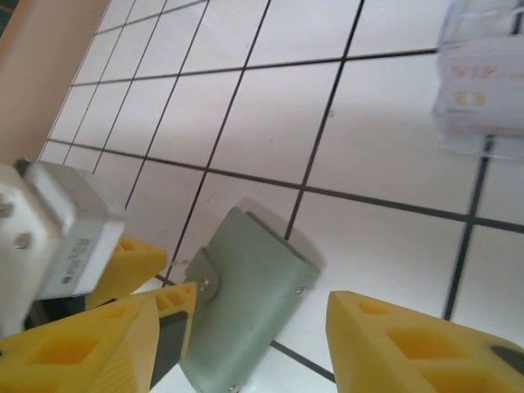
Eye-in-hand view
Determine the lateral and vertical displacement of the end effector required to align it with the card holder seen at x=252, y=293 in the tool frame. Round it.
1cm to the right and 9cm down
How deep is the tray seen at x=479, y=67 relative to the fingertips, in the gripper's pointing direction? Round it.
9cm
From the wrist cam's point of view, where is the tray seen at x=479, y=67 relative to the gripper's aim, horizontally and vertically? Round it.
10cm to the right and 5cm up
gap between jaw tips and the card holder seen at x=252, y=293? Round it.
13cm
